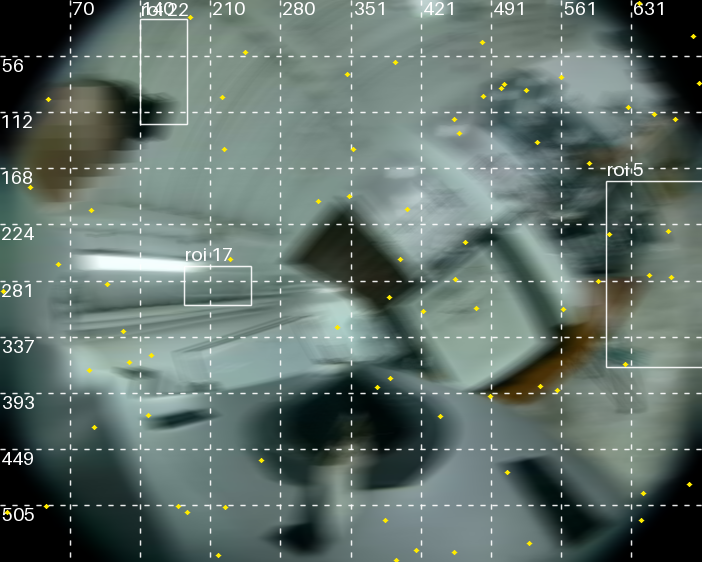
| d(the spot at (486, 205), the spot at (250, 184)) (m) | 2.12 |
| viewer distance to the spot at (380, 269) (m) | 3.02 |
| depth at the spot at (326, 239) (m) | 2.46 |
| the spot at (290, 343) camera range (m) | 1.54 |
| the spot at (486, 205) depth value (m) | 1.04 |
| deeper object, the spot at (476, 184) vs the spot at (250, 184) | spot at (250, 184) |
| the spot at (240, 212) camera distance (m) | 1.51 |
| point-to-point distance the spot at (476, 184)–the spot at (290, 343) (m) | 2.22 |
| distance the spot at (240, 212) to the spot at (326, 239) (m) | 1.25 |
